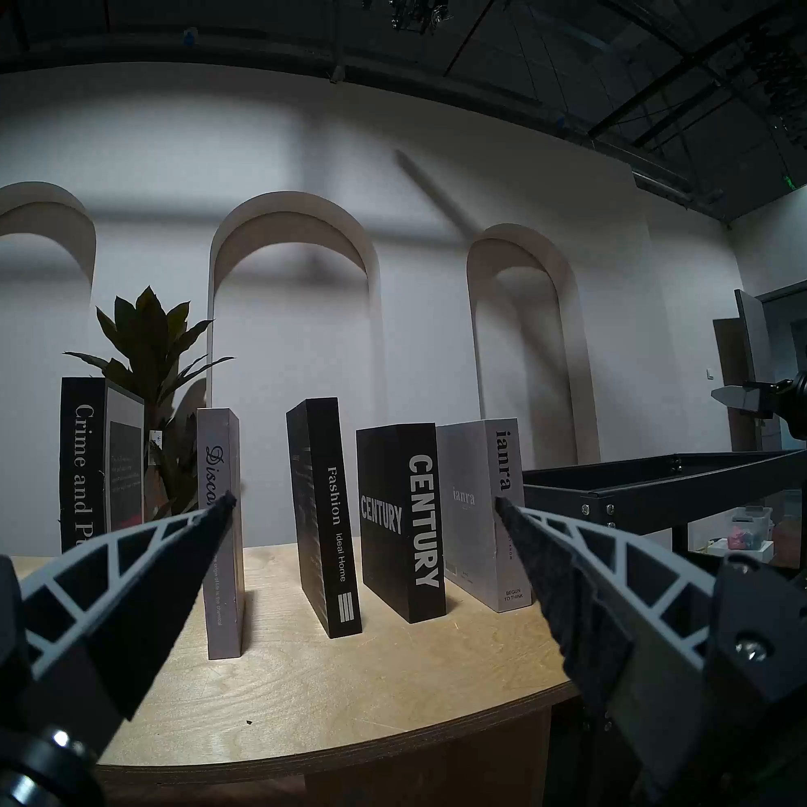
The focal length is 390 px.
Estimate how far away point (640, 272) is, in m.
2.511
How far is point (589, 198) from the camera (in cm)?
247.5
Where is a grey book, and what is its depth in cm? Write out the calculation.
Position in the image: (217, 424)
Endpoints: (216, 408), (224, 657)
Apparent size = √((224 - 216)² + (657 - 408)²) = 249 px
Real size ≈ 23.8 cm
Depth = focal length × real size / apparent size = 390 × 23.8 / 249 = 37.3 cm
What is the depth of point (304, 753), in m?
0.223
